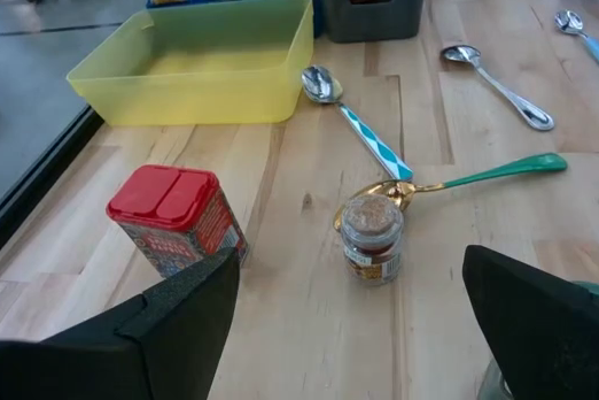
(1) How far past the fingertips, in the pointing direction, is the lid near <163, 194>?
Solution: About 121 mm.
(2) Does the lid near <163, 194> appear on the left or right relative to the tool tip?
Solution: Left.
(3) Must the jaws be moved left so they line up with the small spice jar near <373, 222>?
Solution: No.
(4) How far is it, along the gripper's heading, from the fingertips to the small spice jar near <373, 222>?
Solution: About 113 mm.
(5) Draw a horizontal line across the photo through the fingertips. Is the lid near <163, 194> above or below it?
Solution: Above.
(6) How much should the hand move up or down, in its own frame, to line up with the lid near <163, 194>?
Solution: Down 23 mm.
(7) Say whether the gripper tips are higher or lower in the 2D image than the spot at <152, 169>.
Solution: Lower.
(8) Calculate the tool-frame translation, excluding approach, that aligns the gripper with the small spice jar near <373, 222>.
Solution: Right 23 mm, down 37 mm.
